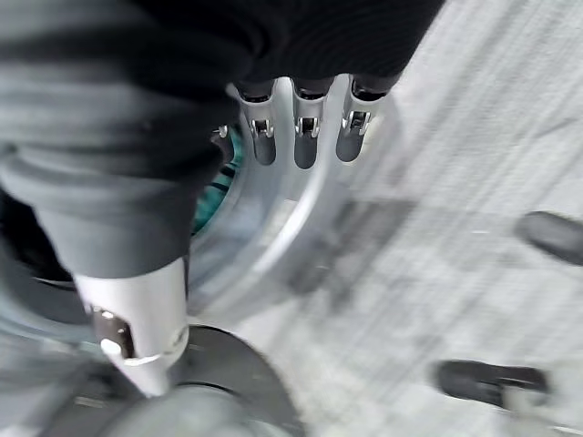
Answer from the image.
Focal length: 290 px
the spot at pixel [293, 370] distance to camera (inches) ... 29.2
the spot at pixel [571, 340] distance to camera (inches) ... 19.0
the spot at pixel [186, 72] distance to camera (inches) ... 2.0
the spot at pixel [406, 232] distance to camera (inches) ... 24.0
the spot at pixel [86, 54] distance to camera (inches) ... 1.6
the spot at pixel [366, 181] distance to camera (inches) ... 24.5
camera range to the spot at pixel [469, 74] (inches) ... 21.5
